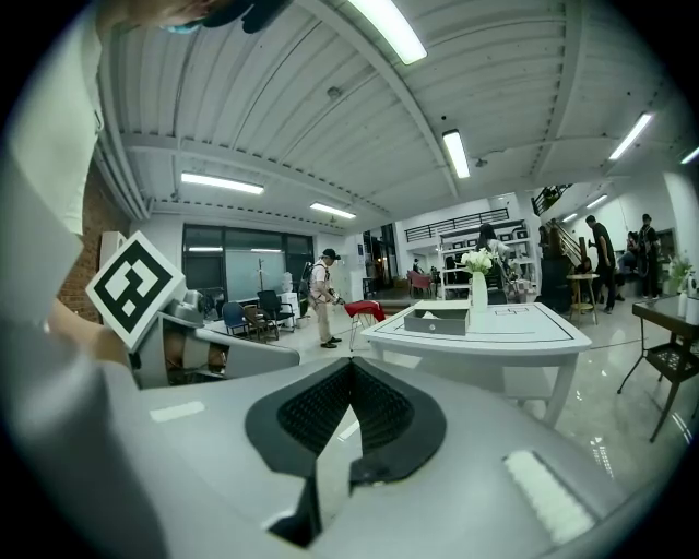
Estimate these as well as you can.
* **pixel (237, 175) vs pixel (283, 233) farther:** Pixel (283, 233).
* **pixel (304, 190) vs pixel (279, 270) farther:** Pixel (279, 270).
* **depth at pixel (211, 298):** 2.98 m.
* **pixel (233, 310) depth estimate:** 2.64 m.
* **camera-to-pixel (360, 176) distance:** 2.62 m.
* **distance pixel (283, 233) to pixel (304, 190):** 1.83 m.
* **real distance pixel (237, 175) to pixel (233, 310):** 2.34 m.
